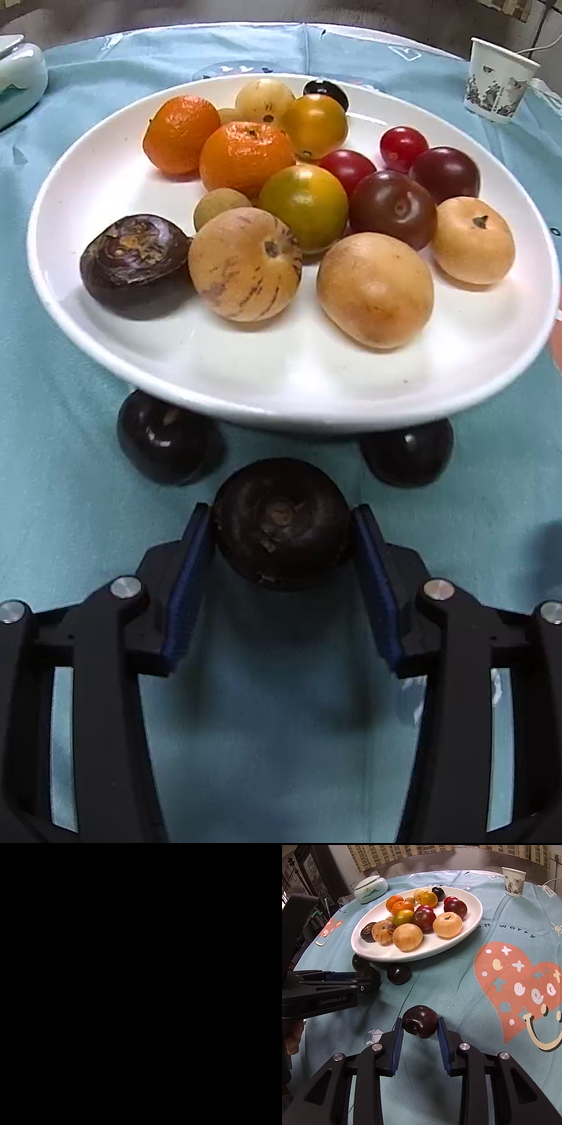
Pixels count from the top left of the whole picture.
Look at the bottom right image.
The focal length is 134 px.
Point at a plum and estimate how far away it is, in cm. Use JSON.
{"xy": [420, 1021], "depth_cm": 11.2}
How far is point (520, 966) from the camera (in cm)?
14.6
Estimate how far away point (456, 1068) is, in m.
0.063
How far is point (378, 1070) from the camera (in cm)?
6.2
